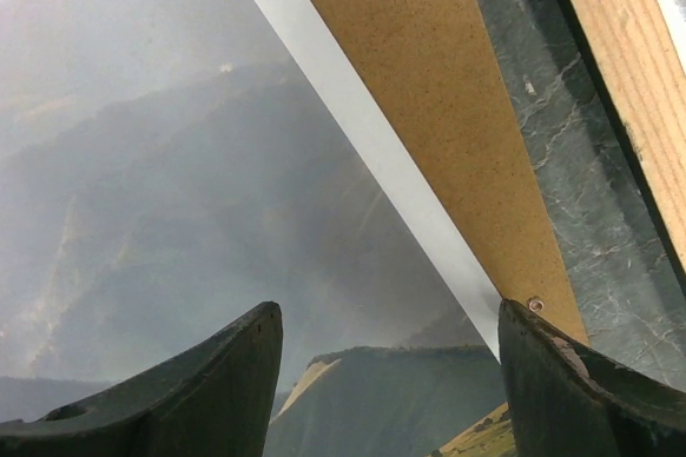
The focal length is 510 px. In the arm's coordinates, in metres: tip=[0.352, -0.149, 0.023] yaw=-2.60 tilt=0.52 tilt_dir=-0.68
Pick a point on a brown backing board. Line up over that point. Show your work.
Brown backing board: at (398, 11)
Spot straight below the gripper: (395, 293)
Gap right in the picture ≈ 0.002 m
Gap up in the picture ≈ 0.081 m
Picture right, in the arm's axes = (cos(yaw), sin(yaw)) = (cos(-2.60), sin(-2.60)) = (-0.857, -0.516)
Picture up, in the arm's axes = (-sin(yaw), cos(yaw)) = (0.516, -0.857)
Move = gap right × picture right + gap up × picture up = 0.002 × (-0.857, -0.516) + 0.081 × (0.516, -0.857) = (0.040, -0.070) m
Goal = tip + move = (0.352, -0.149) + (0.040, -0.070) = (0.392, -0.219) m
Distance to move = √(0.040² + (-0.070)²) = 0.081 m
Lined up before moving (within 0.02 m)? 0.081 ≥ 0.02, so no
